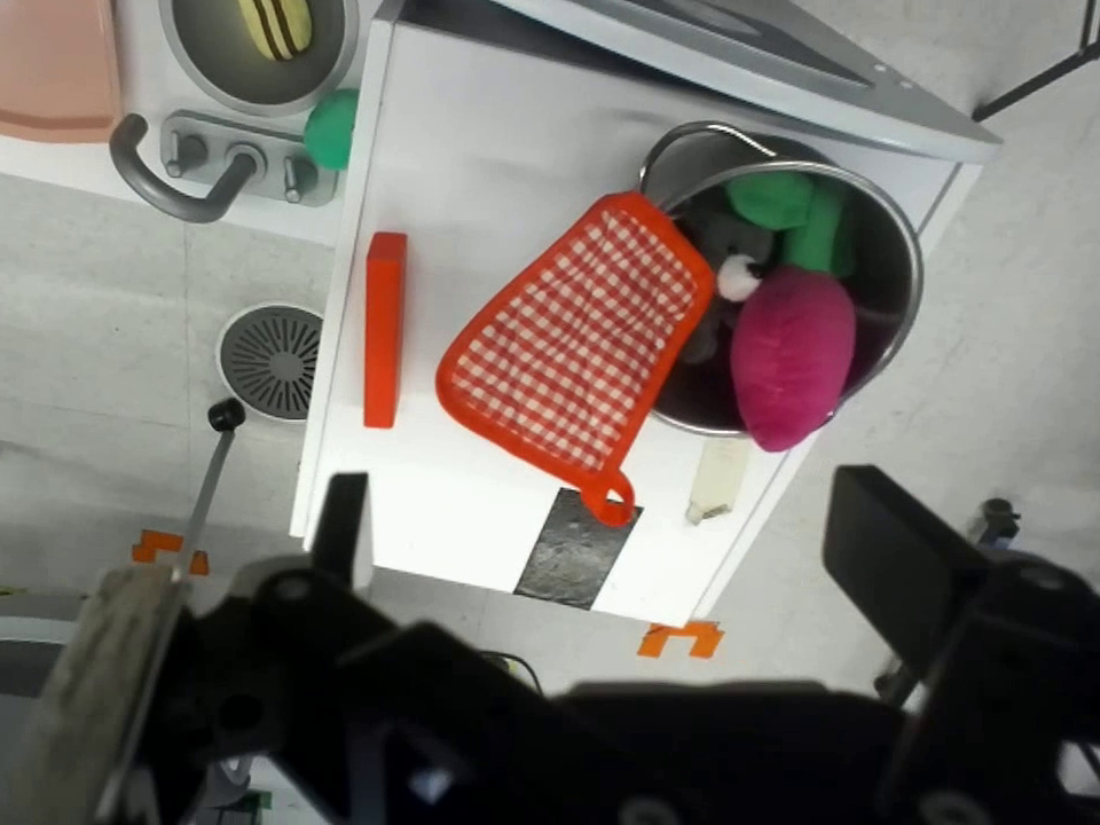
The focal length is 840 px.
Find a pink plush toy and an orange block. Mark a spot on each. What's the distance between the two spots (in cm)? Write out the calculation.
Pink plush toy: at (794, 348), depth ≈ 32.2 cm
Orange block: at (385, 330), depth ≈ 37.8 cm
Gap in the image plane ≈ 16.2 cm
Depth gap = 37.8 − 32.2 = 5.6 cm
Total distance = √(gap in the image plane² + depth gap²) = √(16.2² + 5.6²) = 17.1 cm
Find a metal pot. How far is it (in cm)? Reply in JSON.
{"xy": [886, 269], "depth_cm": 33.5}
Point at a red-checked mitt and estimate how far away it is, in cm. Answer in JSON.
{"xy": [578, 344], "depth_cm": 33.1}
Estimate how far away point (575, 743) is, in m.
0.077
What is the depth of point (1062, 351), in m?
1.300
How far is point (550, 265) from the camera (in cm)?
29.3
